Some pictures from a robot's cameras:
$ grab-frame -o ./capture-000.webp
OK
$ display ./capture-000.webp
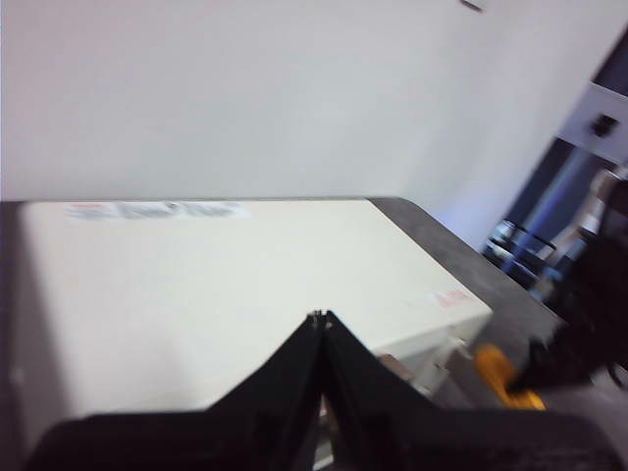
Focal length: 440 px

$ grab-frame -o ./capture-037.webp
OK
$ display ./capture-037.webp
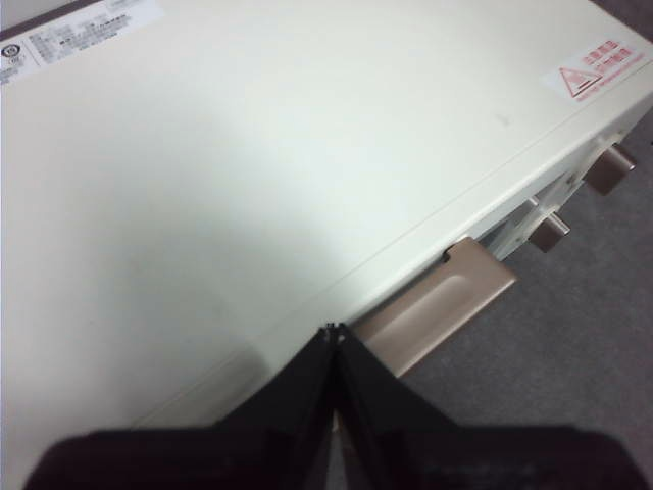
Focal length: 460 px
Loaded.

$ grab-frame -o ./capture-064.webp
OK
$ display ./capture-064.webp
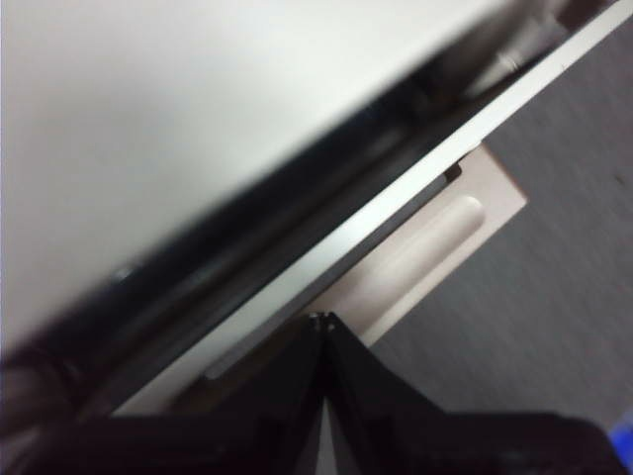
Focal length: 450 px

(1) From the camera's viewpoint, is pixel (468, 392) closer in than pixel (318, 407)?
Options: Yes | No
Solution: No
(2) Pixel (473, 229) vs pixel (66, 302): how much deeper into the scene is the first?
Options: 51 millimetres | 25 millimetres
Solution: 51 millimetres
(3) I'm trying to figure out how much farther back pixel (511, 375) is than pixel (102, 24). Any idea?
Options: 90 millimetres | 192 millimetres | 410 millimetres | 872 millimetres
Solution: 192 millimetres
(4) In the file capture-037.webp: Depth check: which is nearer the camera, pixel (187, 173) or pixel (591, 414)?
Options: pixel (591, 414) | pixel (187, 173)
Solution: pixel (187, 173)
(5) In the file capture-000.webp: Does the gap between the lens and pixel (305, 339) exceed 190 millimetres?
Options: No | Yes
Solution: No
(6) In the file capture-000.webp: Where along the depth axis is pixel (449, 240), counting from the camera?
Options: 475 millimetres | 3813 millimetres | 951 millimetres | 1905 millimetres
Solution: 951 millimetres
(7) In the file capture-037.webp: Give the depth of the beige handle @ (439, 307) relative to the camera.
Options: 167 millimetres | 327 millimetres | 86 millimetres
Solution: 167 millimetres
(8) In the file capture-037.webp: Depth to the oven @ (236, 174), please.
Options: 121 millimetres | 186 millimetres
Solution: 186 millimetres
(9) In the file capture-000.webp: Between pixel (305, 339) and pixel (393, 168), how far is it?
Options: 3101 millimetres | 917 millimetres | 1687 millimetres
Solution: 917 millimetres
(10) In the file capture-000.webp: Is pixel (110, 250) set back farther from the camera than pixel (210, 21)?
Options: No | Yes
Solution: No
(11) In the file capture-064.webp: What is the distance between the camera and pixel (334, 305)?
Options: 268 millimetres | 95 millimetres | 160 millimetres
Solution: 160 millimetres
